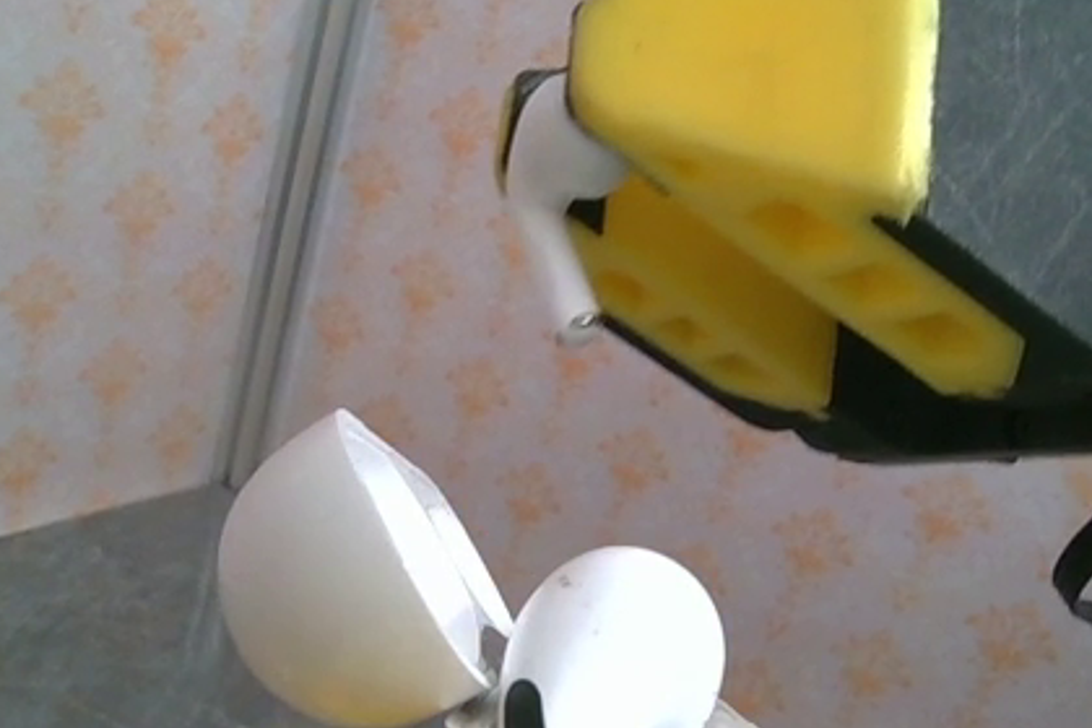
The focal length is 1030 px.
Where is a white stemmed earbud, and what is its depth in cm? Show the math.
Pixel: (555, 165)
Opposite edges: (517, 222), (619, 183)
Apparent size = √((619 − 517)² + (222 − 183)²) = 109 px
True size ≈ 1.4 cm
Distance = focal length × true size ÷ apparent size = 1030 × 1.4 ÷ 109 = 13.2 cm
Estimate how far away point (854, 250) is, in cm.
11.2
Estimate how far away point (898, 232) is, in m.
0.105
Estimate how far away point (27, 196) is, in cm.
63.9
